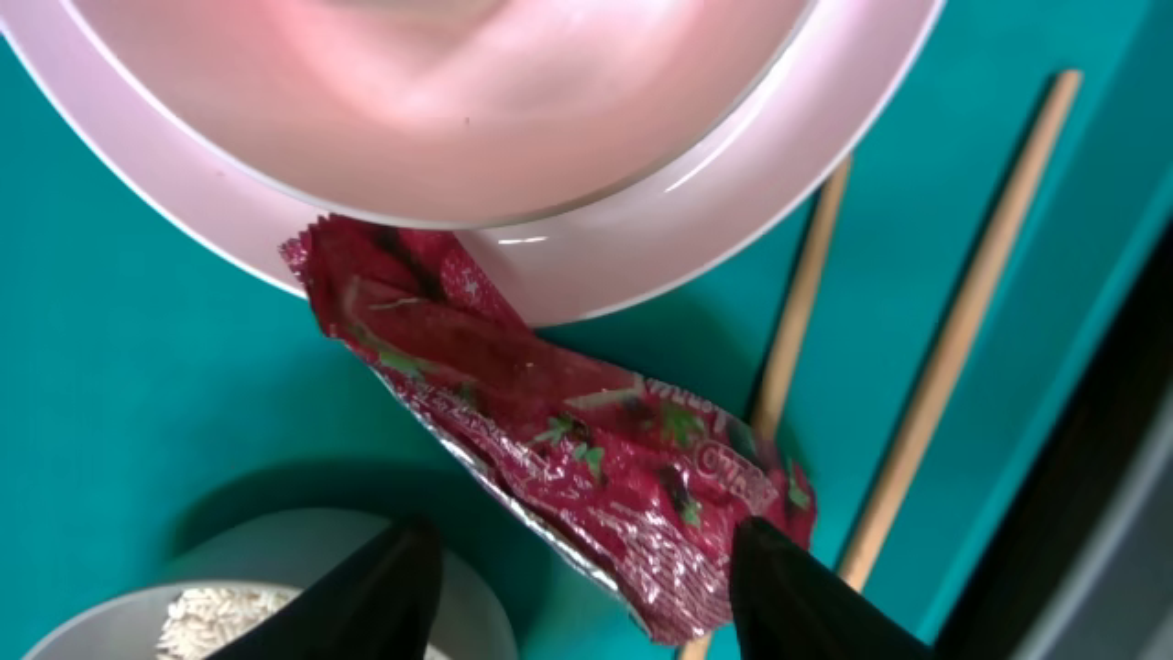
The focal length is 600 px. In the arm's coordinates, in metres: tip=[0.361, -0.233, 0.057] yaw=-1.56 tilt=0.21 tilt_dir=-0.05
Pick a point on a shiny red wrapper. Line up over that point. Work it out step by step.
Shiny red wrapper: pixel (550, 413)
Spot straight below the gripper: (581, 477)
Error right in the image ≈ -0.006 m
Error up in the image ≈ 0.013 m
Image right, in the arm's axes = (cos(yaw), sin(yaw)) = (cos(-1.56), sin(-1.56)) = (0.011, -1.000)
Image up, in the arm's axes = (-sin(yaw), cos(yaw)) = (1.000, 0.011)
Move = error right · image right + error up · image up = -0.006 · (0.011, -1.000) + 0.013 · (1.000, 0.011) = (0.013, 0.006) m
Goal = tip + move = (0.361, -0.233) + (0.013, 0.006) = (0.374, -0.227) m
Length of the move = √(0.013² + 0.006²) = 0.014 m
Lined up already (within 0.02 m)? 0.014 < 0.02, so yes
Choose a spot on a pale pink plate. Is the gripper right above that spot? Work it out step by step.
Pale pink plate: pixel (495, 127)
Spot straight below the gripper: (581, 477)
Error right in the image ≈ -0.019 m
Error up in the image ≈ 0.067 m
Image right, in the arm's axes = (cos(yaw), sin(yaw)) = (cos(-1.56), sin(-1.56)) = (0.011, -1.000)
Image up, in the arm's axes = (-sin(yaw), cos(yaw)) = (1.000, 0.011)
Move = error right · image right + error up · image up = -0.019 · (0.011, -1.000) + 0.067 · (1.000, 0.011) = (0.067, 0.020) m
Goal = tip + move = (0.361, -0.233) + (0.067, 0.020) = (0.428, -0.213) m
Length of the move = √(0.067² + 0.020²) = 0.070 m
Lined up (within 0.02 m)? 0.070 ≥ 0.02, so no
